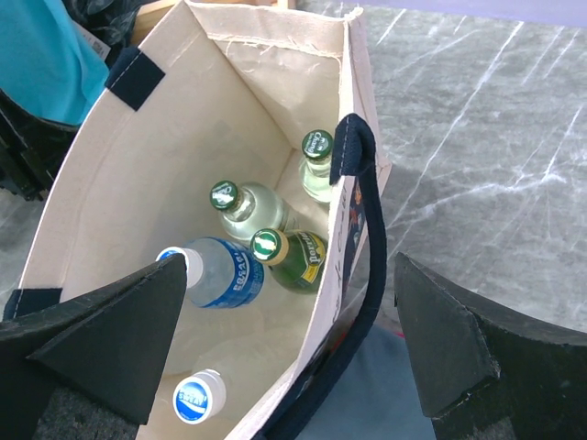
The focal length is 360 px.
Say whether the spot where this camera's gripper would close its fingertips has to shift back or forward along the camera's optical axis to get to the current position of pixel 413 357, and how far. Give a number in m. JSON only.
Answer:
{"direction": "back", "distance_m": 0.028}

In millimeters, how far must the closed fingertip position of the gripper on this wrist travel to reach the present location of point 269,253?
125

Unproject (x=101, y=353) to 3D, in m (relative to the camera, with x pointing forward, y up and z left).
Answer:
(0.089, -0.034, 0.049)

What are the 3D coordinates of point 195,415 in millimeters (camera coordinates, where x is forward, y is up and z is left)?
(237, -131, 69)

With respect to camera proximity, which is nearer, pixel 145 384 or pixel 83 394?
pixel 83 394

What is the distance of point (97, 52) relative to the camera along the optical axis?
22.07 inches

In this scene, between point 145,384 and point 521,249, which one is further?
point 521,249

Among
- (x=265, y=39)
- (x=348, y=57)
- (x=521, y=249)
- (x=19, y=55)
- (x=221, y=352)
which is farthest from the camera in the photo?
(x=19, y=55)

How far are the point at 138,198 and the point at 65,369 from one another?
0.827 ft

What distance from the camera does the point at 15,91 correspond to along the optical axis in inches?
20.02

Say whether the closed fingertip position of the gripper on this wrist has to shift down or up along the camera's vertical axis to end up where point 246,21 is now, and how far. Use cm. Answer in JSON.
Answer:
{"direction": "up", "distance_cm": 15.7}

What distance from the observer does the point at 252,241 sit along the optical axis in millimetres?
279

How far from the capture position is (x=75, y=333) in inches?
3.10

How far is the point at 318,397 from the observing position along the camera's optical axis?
0.250 m

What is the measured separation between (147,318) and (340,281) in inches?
6.94

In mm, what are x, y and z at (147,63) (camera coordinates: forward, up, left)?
(269, 116, 115)

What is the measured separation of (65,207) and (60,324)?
21.8cm

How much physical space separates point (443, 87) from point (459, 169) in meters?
0.112

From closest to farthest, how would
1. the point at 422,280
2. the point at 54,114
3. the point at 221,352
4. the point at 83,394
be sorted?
the point at 83,394 < the point at 422,280 < the point at 221,352 < the point at 54,114

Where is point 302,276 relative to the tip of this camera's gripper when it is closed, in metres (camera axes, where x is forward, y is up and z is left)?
(0.181, -0.035, -0.007)

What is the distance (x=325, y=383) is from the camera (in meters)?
0.259

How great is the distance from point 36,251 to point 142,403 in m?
0.189

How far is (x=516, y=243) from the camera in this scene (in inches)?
15.76

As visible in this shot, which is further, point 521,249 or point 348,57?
point 521,249

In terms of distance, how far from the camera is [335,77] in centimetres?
26.0

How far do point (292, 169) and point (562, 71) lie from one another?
1.140 feet

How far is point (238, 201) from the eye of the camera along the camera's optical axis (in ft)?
1.035
